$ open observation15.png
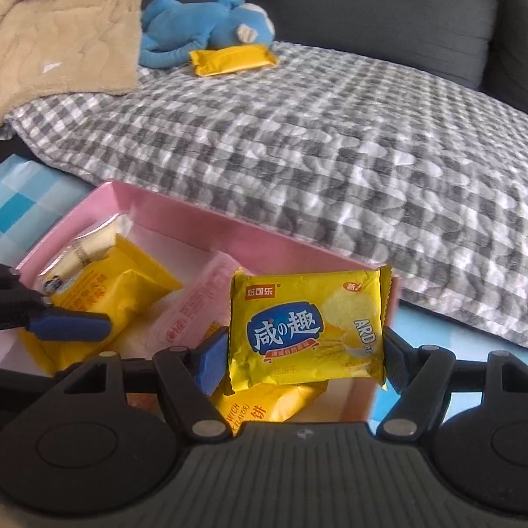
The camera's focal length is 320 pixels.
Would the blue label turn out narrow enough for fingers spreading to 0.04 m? Yes.
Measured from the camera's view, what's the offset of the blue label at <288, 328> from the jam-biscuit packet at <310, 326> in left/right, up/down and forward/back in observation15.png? Left 0.009 m; down 0.001 m; forward 0.000 m.
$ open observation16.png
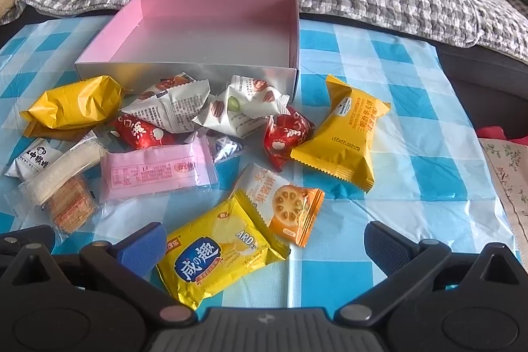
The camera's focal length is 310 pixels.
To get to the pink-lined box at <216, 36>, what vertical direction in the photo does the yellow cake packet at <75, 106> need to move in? Up.
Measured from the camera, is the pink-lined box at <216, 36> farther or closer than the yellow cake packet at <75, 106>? Farther.
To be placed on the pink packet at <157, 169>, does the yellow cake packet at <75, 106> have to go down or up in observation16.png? Down.
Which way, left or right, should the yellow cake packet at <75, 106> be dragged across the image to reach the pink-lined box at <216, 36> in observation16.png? Right.
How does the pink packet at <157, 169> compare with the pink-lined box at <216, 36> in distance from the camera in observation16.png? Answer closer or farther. Closer.
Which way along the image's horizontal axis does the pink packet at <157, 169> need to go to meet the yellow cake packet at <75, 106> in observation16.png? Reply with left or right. Left.
